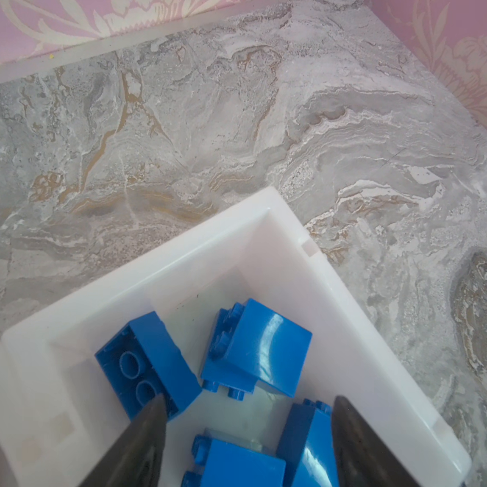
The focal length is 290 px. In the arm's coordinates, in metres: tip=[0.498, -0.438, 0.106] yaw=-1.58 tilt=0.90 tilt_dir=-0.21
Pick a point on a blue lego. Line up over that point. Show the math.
Blue lego: at (304, 446)
Where the gripper would land: (211, 400)
Offset right in the picture ≈ 0.044 m
Offset up in the picture ≈ -0.019 m
Picture right, in the arm's axes = (cos(yaw), sin(yaw)) = (cos(-1.58), sin(-1.58)) = (-0.009, -1.000)
Picture up, in the arm's axes = (-sin(yaw), cos(yaw)) = (1.000, -0.009)
Move = offset right × picture right + offset up × picture up = 0.044 × (-0.009, -1.000) + (-0.019) × (1.000, -0.009) = (-0.019, -0.044) m
Goal = tip + move = (0.498, -0.438) + (-0.019, -0.044) = (0.479, -0.482) m
Distance to move = √((-0.019)² + (-0.044)²) = 0.048 m
Lined up before moving (within 0.02 m)? 0.048 ≥ 0.02, so no
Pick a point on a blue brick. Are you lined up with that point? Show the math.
Blue brick: at (259, 345)
Where the gripper would land: (211, 400)
Offset right in the picture ≈ 0.016 m
Offset up in the picture ≈ 0.025 m
Picture right, in the arm's axes = (cos(yaw), sin(yaw)) = (cos(-1.58), sin(-1.58)) = (-0.009, -1.000)
Picture up, in the arm's axes = (-sin(yaw), cos(yaw)) = (1.000, -0.009)
Move = offset right × picture right + offset up × picture up = 0.016 × (-0.009, -1.000) + 0.025 × (1.000, -0.009) = (0.025, -0.016) m
Goal = tip + move = (0.498, -0.438) + (0.025, -0.016) = (0.523, -0.454) m
Distance to move = √(0.025² + (-0.016)²) = 0.030 m
Lined up (within 0.02 m)? 0.030 ≥ 0.02, so no
